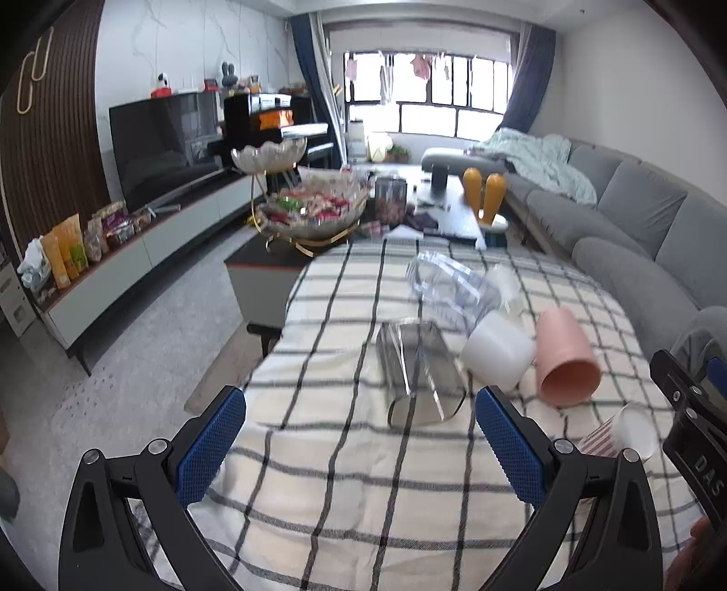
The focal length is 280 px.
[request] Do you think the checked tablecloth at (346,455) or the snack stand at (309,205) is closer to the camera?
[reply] checked tablecloth
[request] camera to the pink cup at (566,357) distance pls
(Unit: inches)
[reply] 8.3
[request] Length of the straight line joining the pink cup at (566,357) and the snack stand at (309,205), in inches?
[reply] 26.8
